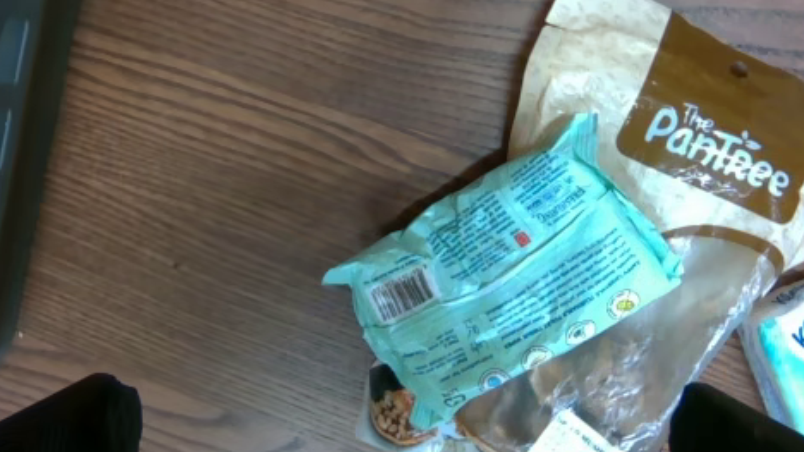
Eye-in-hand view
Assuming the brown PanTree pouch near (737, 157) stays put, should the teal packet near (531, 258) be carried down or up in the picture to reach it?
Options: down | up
up
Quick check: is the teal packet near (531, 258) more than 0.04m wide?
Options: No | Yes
Yes
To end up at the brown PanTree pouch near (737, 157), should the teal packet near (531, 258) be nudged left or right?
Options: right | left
right
